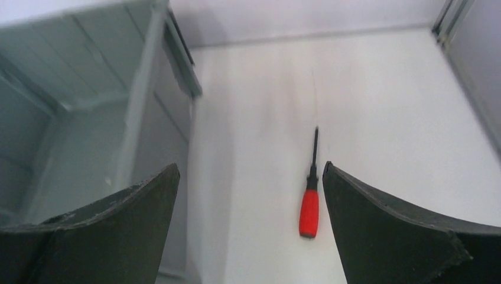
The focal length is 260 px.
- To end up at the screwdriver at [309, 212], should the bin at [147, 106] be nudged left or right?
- Right
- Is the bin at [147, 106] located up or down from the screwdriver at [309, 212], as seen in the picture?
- Up
